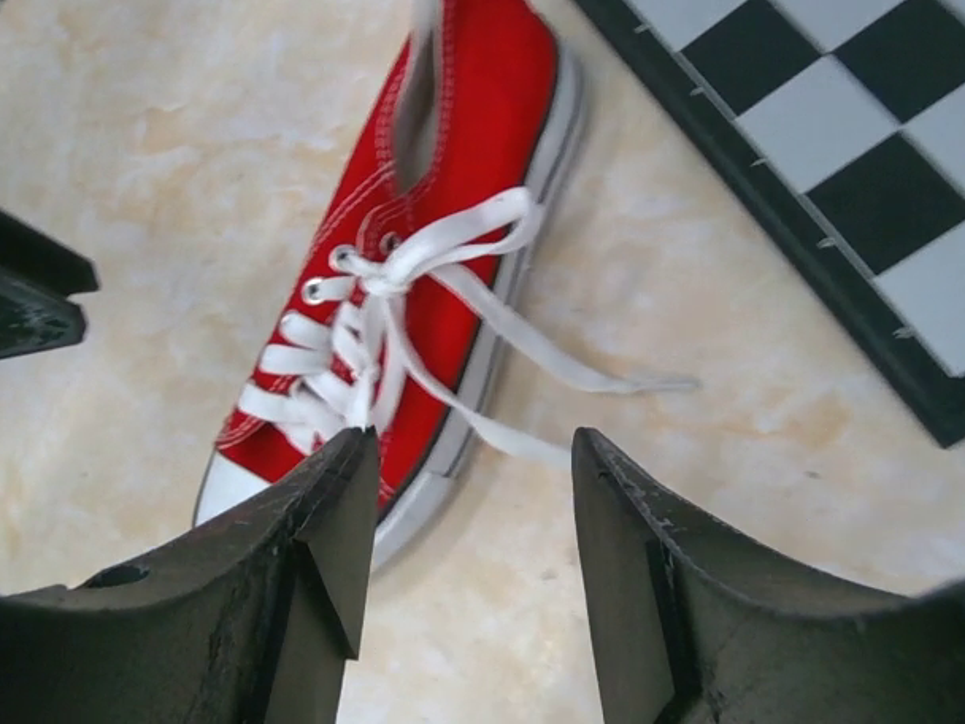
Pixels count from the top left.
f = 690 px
Aligning the TCP with the red canvas shoe requires a shift to the left.
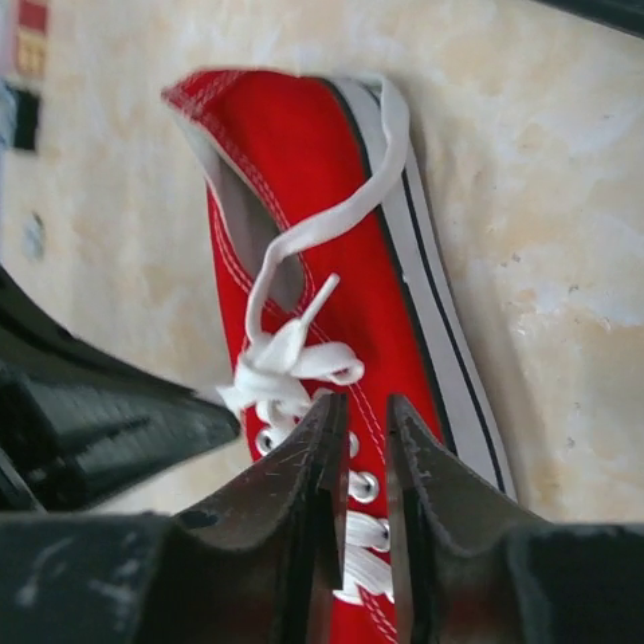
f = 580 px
Aligning the TCP with the white shoelace requires a shift to the left.
